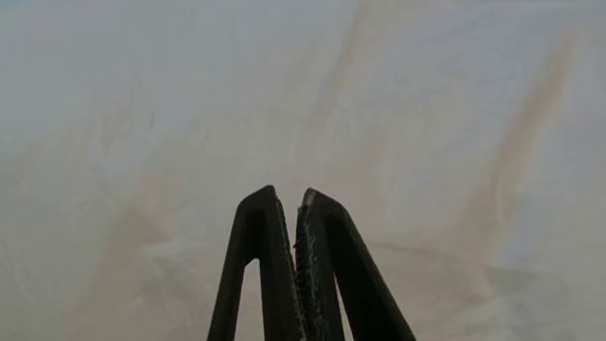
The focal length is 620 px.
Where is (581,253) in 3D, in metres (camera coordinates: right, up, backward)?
(0.127, -0.039, -0.294)

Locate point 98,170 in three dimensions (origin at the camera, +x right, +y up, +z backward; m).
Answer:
(-0.102, 0.000, -0.301)

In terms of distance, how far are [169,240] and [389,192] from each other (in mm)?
108

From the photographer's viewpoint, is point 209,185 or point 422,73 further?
point 422,73

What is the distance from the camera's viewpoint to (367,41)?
0.373 metres

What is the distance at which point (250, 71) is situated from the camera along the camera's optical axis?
346 millimetres

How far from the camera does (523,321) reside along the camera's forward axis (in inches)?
11.23

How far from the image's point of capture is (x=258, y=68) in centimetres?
34.9

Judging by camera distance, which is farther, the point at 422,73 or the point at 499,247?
the point at 422,73

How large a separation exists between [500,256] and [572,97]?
10.5cm

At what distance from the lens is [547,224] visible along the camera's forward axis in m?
0.302

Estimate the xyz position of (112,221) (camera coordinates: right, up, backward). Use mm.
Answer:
(-92, -24, -292)

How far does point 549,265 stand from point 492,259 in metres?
0.025

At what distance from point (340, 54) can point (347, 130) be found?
0.058 m

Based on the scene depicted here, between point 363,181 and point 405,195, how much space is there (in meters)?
0.021

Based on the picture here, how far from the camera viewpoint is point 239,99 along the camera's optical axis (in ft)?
1.089

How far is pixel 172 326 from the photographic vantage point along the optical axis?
0.283 m

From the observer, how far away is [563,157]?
0.322 meters

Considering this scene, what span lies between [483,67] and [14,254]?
0.268m

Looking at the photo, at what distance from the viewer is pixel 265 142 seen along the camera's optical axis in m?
0.316
